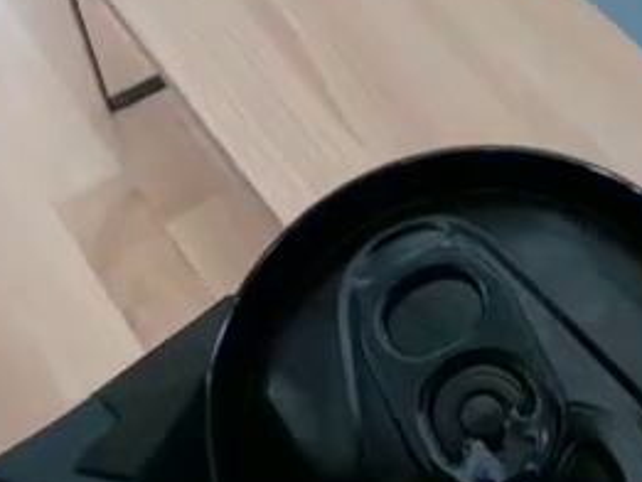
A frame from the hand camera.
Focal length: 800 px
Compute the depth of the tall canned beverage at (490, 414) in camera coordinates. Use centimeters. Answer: 6.9cm
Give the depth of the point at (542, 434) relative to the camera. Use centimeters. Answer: 6.7cm
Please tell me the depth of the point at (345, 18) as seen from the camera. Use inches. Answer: 14.7in
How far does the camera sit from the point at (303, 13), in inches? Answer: 14.8in
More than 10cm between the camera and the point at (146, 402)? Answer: no
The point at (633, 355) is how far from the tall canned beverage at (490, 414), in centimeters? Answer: 1.5cm
